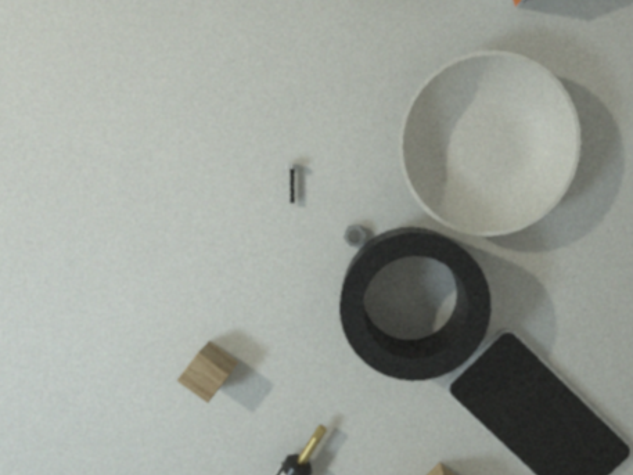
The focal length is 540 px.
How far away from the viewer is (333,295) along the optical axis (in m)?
0.438

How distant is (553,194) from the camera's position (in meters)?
0.386

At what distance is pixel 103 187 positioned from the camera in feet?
1.460

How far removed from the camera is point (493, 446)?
43.9cm

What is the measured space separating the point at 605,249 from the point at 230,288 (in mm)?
304

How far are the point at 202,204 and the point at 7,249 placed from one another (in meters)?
0.162

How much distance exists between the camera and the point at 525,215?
39.2cm

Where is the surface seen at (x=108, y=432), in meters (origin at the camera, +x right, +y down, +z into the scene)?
(-0.173, 0.164, 0.467)

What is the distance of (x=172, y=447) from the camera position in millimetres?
464

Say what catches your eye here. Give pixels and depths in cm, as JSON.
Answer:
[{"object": "nut", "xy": [355, 243], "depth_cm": 42.3}, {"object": "cube", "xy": [208, 371], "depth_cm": 42.2}, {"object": "phone", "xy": [538, 417], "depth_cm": 42.5}, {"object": "bolt", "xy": [291, 179], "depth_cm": 42.3}, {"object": "bowl", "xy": [489, 143], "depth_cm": 41.0}]

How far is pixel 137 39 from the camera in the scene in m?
0.430

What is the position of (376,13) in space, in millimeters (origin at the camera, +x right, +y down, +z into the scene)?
(46, -170, 412)

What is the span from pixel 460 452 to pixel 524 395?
7.3cm

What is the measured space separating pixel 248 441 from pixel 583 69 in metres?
0.403

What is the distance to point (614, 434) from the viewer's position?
421 millimetres
